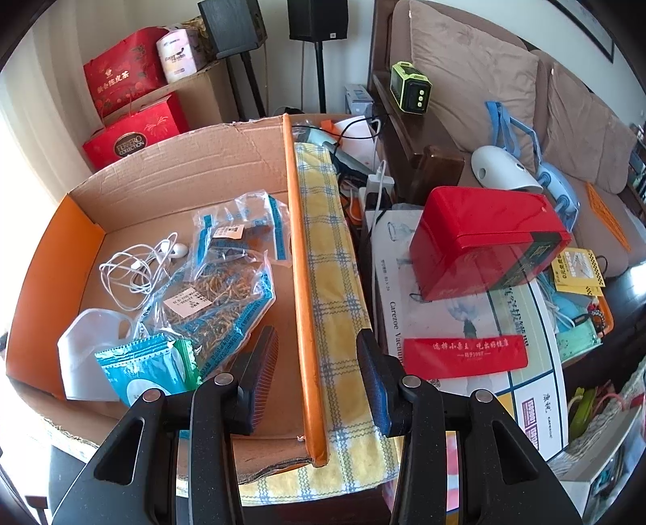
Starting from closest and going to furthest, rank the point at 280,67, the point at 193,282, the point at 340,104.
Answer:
the point at 193,282, the point at 280,67, the point at 340,104

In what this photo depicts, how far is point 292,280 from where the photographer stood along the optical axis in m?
0.203

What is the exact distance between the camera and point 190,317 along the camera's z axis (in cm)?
15.3

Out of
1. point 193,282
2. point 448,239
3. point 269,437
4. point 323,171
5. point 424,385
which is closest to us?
point 424,385

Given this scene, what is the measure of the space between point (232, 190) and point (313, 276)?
0.446 feet

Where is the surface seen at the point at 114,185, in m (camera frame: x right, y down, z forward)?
(-0.240, -0.099, 0.209)

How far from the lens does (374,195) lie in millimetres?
407

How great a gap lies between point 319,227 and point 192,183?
0.486 feet

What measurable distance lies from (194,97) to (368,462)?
2.585 feet

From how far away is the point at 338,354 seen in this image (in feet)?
0.560

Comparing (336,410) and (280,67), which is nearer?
(336,410)

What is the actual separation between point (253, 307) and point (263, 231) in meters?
0.088

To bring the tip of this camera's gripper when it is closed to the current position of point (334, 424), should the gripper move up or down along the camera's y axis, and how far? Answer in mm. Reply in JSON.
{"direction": "down", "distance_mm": 68}

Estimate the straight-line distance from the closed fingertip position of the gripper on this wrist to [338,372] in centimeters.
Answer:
5.2

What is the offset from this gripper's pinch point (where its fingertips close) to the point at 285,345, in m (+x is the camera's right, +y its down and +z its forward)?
(-0.024, 0.020, 0.047)

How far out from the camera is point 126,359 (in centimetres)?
11.0

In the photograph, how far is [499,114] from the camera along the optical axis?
0.489 meters

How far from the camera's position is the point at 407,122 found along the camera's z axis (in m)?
0.398

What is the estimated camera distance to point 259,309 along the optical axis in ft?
0.518

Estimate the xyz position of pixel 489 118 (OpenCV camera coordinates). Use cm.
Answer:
(53.9, -46.9, 52.7)

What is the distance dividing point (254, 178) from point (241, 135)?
51 mm

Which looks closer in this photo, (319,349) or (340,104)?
(319,349)

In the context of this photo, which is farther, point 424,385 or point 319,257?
point 319,257

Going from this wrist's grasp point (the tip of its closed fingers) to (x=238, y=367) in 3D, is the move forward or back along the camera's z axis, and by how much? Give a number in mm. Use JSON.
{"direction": "back", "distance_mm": 45}

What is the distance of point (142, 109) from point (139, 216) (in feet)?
1.439

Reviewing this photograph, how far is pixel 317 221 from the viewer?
23.9cm

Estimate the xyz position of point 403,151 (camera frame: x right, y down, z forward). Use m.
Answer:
(0.162, -0.220, 0.412)
